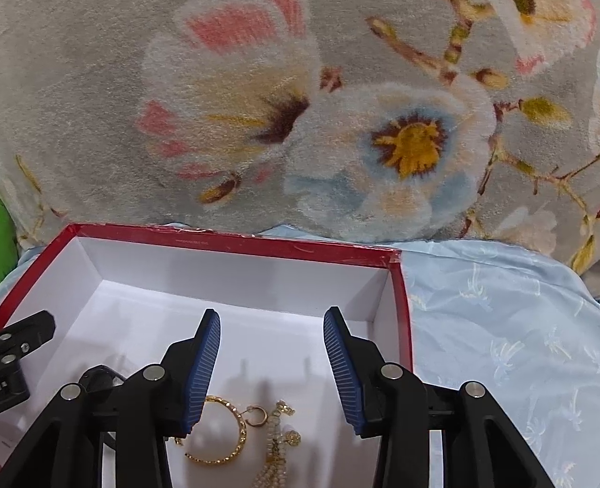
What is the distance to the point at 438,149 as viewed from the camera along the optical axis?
24.3 cm

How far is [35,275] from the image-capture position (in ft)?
0.65

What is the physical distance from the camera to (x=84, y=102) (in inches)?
8.14

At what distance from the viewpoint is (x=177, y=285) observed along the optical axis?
26.9 cm

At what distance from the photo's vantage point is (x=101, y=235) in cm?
24.3

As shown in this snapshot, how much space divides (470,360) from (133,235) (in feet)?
1.10

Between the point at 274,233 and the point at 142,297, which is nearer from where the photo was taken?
the point at 142,297

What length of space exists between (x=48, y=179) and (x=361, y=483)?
18.54 inches

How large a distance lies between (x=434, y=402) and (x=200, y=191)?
0.28 metres

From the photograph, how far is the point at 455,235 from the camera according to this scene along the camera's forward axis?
1.099 feet

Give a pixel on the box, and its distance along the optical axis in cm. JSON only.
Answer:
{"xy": [223, 240], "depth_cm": 22.0}

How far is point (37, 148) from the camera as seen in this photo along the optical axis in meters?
0.24

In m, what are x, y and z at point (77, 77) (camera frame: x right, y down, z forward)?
(-0.211, -0.165, 0.185)

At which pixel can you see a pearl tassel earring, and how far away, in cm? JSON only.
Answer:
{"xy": [273, 475], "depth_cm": 15.3}

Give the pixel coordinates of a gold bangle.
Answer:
(242, 437)

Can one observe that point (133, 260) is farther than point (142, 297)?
No

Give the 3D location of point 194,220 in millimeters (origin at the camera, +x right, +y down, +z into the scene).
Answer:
(-123, -28, 327)

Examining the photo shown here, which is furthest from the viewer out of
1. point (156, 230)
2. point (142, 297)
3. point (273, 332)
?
point (142, 297)

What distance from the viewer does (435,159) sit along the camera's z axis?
9.87 inches

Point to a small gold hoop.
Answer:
[256, 416]

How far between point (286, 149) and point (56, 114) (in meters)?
0.26
